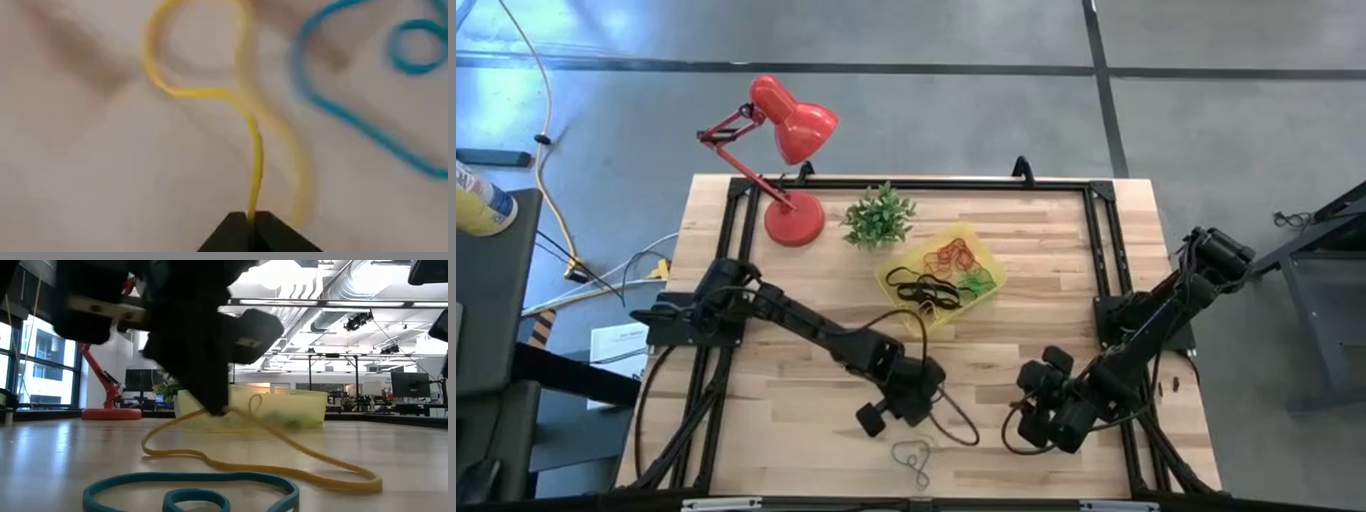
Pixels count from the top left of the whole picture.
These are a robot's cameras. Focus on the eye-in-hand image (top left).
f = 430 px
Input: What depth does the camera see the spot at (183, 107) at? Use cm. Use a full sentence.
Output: The distance from the camera to the spot at (183, 107) is 14.7 centimeters.
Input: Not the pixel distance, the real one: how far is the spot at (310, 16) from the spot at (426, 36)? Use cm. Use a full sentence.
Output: The direct distance between the spot at (310, 16) and the spot at (426, 36) works out to 4.1 centimeters.
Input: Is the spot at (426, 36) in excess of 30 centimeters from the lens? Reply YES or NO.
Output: NO.
